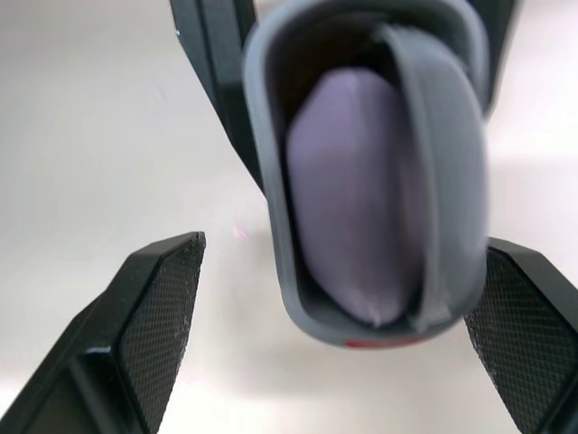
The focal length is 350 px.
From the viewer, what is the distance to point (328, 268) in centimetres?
6.2

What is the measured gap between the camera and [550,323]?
0.200 feet

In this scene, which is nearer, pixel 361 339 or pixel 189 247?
pixel 361 339

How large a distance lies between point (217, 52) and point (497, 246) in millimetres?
74

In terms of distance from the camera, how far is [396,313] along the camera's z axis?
62mm

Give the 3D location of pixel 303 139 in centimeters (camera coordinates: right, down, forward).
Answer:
(0.2, -1.3, 6.0)

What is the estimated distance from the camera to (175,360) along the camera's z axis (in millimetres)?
78

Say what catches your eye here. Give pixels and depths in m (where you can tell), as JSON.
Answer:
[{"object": "case", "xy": [272, 181]}, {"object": "soap", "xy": [348, 208], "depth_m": 0.058}]

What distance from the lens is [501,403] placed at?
67 mm

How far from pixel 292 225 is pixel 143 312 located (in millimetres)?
31

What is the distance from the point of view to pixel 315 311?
6.5 centimetres

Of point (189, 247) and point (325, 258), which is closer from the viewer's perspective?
point (325, 258)

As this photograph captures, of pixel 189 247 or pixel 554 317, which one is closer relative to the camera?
pixel 554 317

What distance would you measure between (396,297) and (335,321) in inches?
0.47

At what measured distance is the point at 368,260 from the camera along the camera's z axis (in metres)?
0.058

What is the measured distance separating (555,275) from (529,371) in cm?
2.0

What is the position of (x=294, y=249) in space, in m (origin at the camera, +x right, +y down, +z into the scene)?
(0.001, 0.006, 0.064)

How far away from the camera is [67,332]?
5.9 cm
